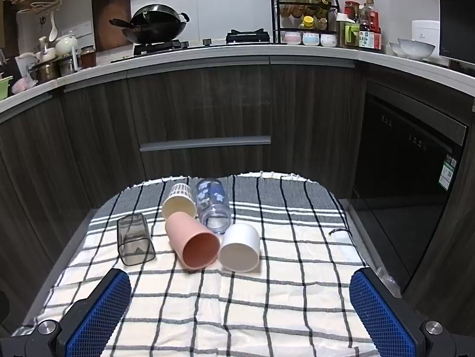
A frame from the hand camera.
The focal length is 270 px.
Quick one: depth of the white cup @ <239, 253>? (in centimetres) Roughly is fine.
I'd say 41 cm.

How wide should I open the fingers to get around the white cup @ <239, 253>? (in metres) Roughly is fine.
Maybe 0.06 m.

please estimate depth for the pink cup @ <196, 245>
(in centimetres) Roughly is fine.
About 45 cm.

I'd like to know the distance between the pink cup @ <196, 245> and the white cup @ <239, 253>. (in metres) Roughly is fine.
Best guess: 0.08 m.

